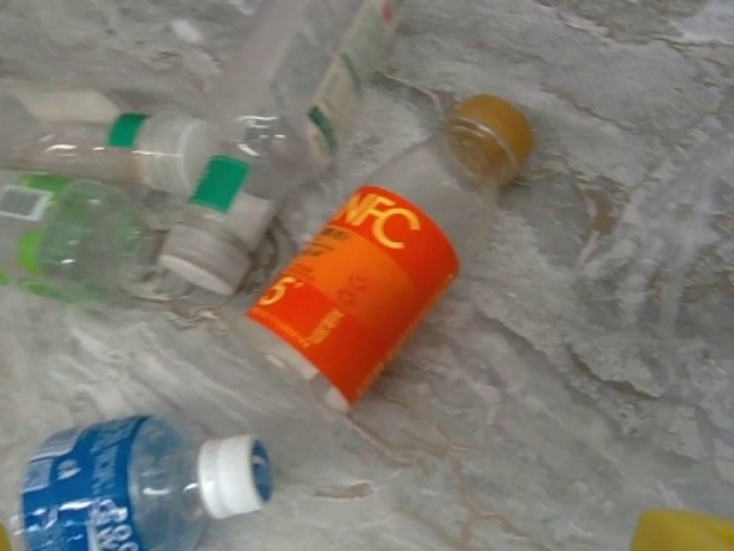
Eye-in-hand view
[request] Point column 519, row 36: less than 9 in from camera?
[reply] no
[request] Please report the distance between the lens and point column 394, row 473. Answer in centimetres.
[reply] 26.2
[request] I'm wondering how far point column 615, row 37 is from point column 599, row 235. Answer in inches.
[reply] 4.6
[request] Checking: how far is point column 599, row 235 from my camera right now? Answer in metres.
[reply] 0.292
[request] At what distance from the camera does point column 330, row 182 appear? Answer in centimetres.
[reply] 33.9
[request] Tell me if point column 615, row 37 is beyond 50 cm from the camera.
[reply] no
